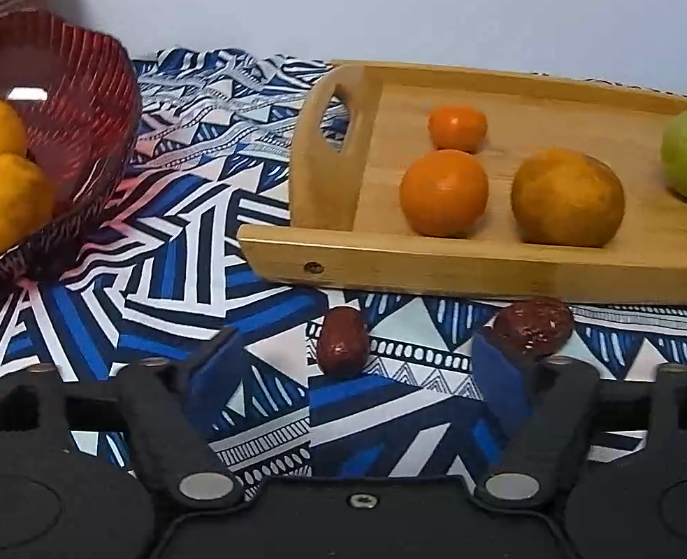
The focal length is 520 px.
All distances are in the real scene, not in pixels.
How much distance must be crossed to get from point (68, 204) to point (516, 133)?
0.283m

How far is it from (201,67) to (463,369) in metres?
0.479

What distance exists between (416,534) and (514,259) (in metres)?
0.153

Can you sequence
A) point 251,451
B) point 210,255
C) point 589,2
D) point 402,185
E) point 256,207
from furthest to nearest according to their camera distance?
point 589,2 → point 256,207 → point 210,255 → point 402,185 → point 251,451

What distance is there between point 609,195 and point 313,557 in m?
0.189

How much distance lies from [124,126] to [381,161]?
15.1 cm

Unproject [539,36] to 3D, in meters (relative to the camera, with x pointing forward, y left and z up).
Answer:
(0.524, -0.226, 0.275)

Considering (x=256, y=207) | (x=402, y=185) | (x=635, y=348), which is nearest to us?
(x=635, y=348)

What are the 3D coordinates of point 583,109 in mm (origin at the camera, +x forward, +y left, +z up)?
(366, -190, 130)

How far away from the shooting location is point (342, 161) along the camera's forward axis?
0.270 meters

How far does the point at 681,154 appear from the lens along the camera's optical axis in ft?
0.795

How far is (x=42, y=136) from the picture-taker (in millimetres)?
290

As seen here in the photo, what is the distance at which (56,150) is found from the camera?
11.34 inches

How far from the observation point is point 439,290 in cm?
21.0

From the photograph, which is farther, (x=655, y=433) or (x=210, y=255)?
(x=210, y=255)

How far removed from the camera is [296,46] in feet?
1.796

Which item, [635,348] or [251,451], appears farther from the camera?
[635,348]

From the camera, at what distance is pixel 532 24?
0.516m

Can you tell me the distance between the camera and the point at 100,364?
195mm

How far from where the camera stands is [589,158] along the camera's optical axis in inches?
7.78

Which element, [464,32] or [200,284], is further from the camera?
[464,32]

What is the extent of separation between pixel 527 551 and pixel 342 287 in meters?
0.170

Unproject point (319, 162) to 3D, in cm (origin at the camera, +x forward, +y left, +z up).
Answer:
(24.7, 1.2, 5.6)
